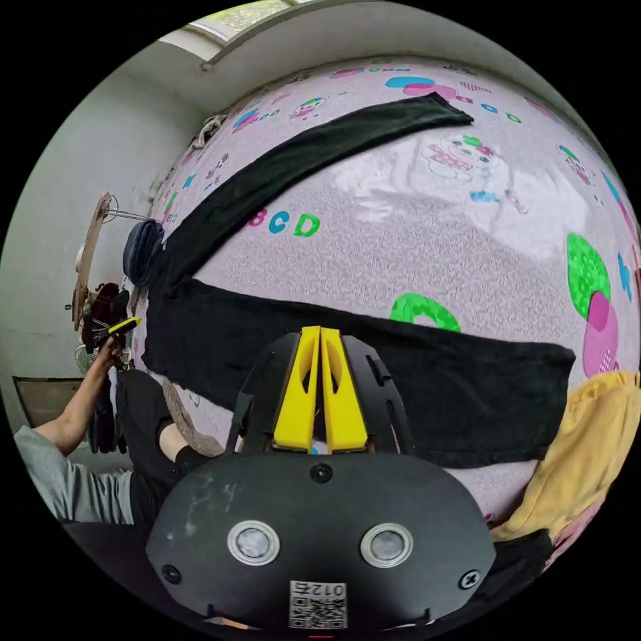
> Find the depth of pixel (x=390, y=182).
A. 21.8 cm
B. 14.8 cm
A
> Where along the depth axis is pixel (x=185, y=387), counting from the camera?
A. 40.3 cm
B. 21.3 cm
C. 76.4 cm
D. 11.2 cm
A
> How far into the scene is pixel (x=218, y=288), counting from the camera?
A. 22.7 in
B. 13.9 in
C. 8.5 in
B
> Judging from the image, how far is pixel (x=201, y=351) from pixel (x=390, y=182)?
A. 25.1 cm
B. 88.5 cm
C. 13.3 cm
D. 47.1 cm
D
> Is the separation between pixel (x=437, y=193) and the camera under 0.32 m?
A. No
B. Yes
B
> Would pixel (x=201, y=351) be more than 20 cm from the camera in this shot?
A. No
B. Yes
B
